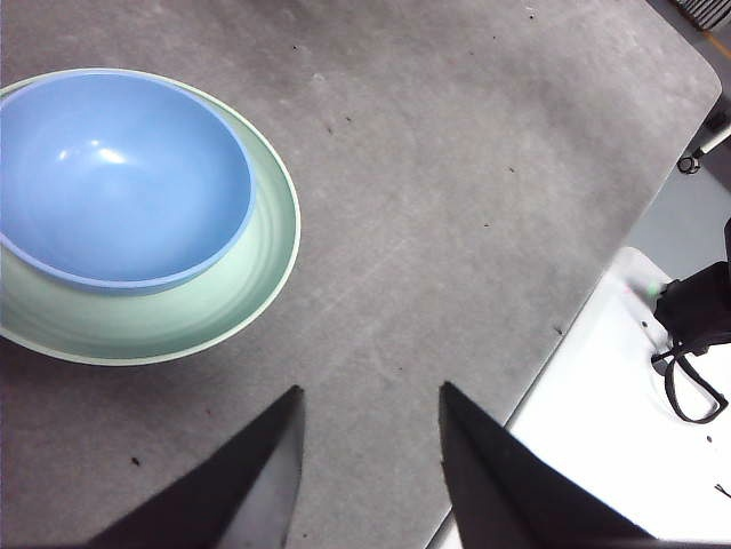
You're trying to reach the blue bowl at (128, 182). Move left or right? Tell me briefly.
Left, as far as I can tell.
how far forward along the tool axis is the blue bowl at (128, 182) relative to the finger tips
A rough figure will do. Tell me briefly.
Roughly 0.22 metres ahead of the tips.
